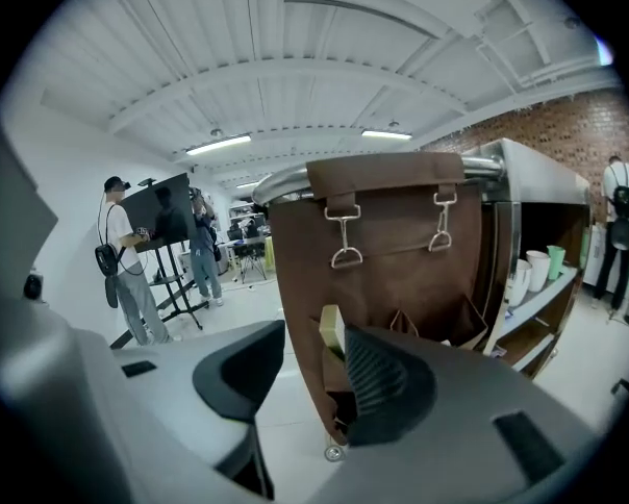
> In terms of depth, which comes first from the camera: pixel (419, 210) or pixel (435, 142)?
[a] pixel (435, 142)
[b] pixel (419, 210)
b
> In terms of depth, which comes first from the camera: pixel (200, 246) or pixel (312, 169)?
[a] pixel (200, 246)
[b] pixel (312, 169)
b
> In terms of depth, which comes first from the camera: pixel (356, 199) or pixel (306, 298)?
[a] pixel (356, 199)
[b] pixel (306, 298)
a
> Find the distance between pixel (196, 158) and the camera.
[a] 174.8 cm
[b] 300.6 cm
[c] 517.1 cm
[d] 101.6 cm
b
